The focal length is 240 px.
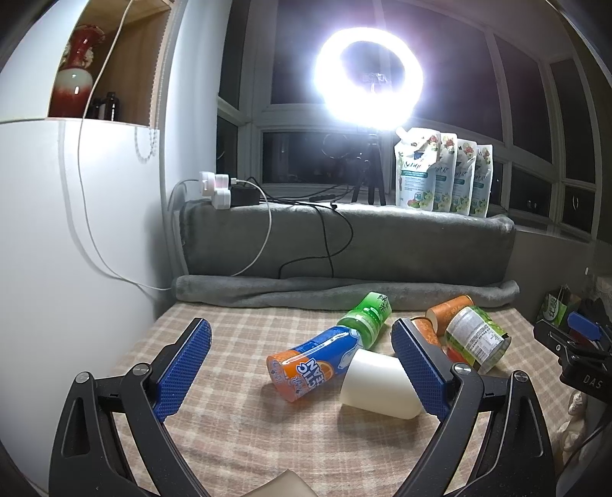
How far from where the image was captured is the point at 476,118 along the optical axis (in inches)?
37.45

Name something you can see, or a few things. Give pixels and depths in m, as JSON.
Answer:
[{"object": "green bottle", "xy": [367, 317], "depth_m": 0.332}, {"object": "blue-and-orange bottle", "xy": [310, 363], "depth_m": 0.253}, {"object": "white cup", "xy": [377, 382], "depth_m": 0.213}]

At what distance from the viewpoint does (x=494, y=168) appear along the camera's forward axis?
104.0cm

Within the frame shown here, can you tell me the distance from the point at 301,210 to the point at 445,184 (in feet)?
1.31

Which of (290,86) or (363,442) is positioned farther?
(290,86)

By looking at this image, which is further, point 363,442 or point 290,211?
point 290,211

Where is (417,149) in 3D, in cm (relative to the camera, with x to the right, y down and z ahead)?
(29.5, -27.0, 50.8)

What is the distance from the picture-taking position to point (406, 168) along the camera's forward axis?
1.759 feet

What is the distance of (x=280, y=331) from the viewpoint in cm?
39.4

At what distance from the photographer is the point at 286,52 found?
0.92 m

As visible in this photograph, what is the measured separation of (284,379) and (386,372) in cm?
11.5

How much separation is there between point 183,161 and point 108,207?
0.907 feet

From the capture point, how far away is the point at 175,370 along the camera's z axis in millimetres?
72

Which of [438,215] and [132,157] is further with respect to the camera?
[438,215]

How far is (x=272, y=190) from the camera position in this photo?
1.21 m

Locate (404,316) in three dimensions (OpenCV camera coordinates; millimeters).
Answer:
(207, 125, 435)

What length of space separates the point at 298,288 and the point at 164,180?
0.39m

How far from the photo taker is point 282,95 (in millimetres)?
1018
